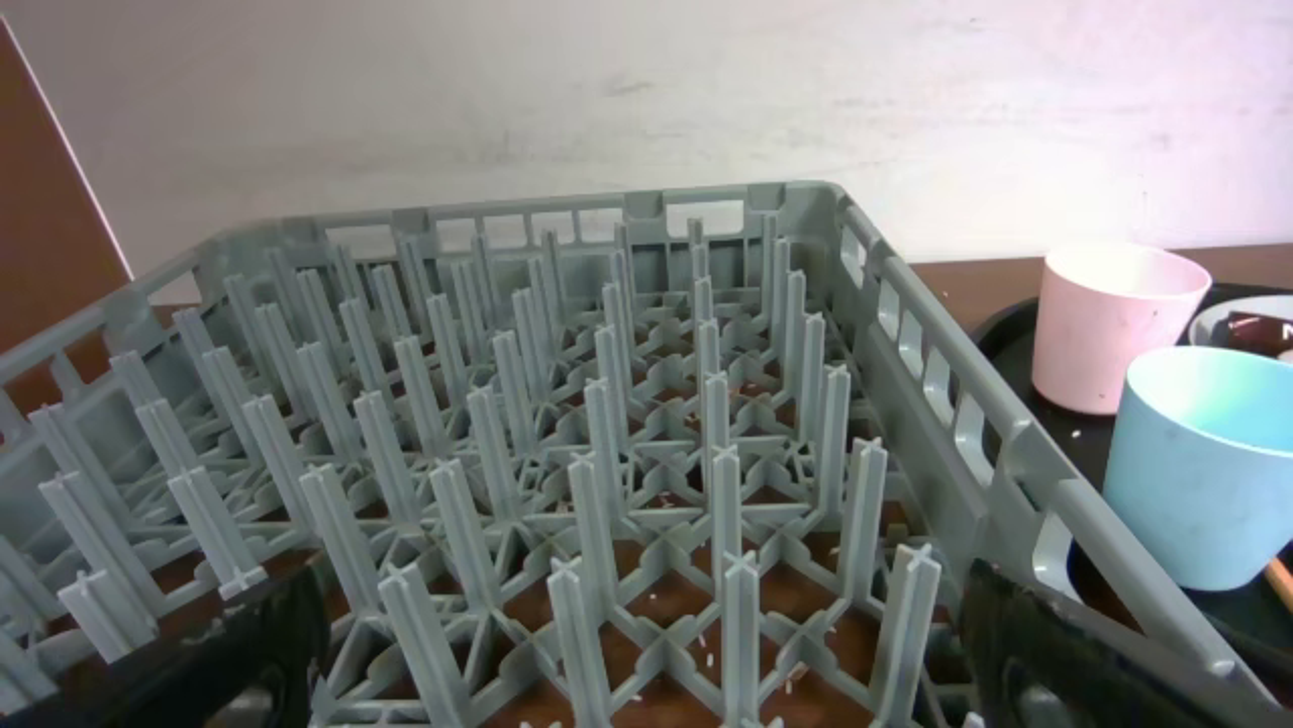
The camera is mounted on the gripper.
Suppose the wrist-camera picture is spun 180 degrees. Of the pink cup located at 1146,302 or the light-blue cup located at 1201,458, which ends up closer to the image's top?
The light-blue cup.

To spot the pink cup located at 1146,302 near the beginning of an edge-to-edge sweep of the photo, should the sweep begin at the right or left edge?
Right.

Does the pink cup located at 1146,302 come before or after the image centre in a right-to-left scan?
Before.

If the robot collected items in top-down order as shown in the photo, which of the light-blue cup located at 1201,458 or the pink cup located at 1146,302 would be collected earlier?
The pink cup.

